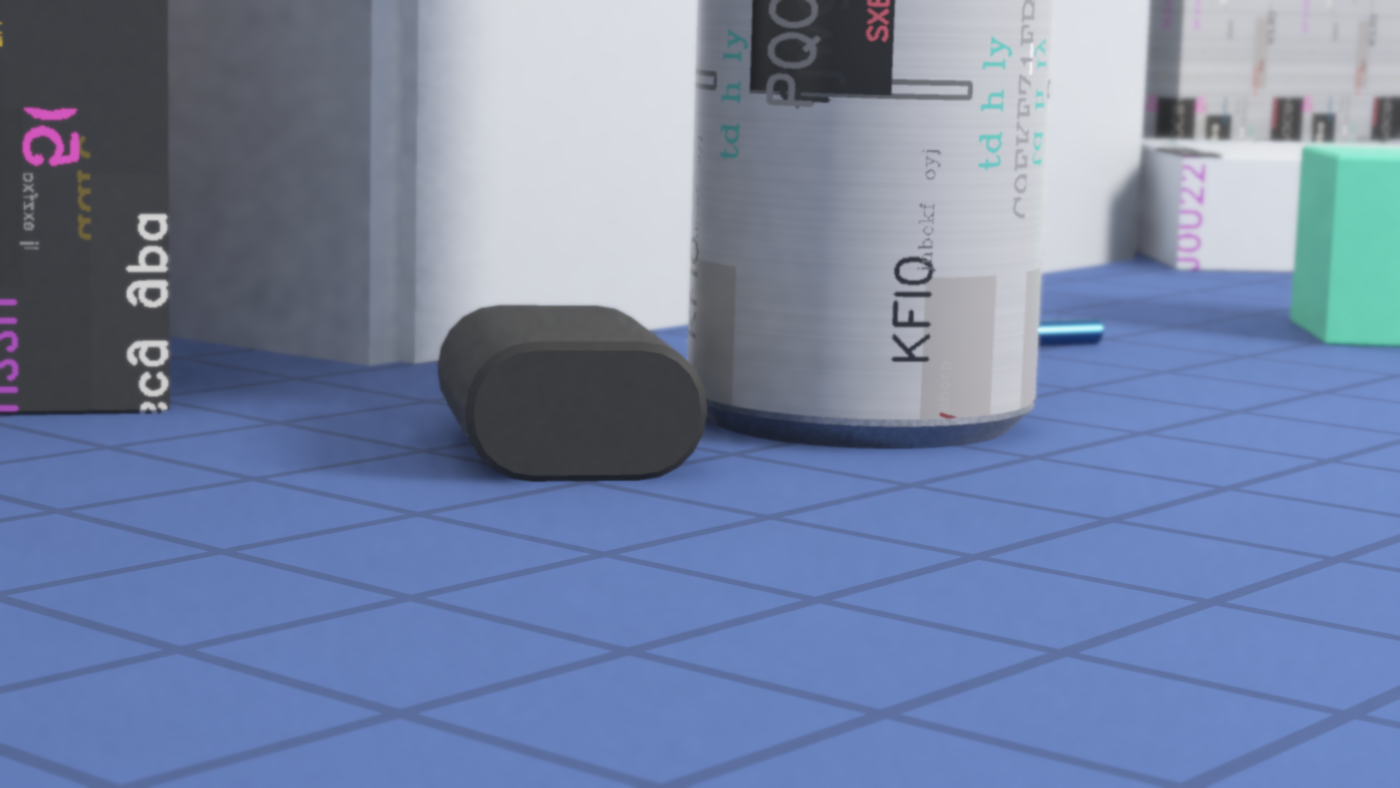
Query: Who is nearer to the camera, the charger at pixel (570, 393) or the surface at (231, 683)?
Result: the surface at (231, 683)
Query: Who is nearer to the camera, the surface at (837, 97) or the surface at (1233, 650)?
Result: the surface at (1233, 650)
Query: Who is nearer to the camera, the surface at (1125, 114) or the surface at (830, 401)?
Result: the surface at (830, 401)
Query: Who is nearer to the camera, the surface at (910, 226) or the surface at (1156, 22)?
Result: the surface at (910, 226)
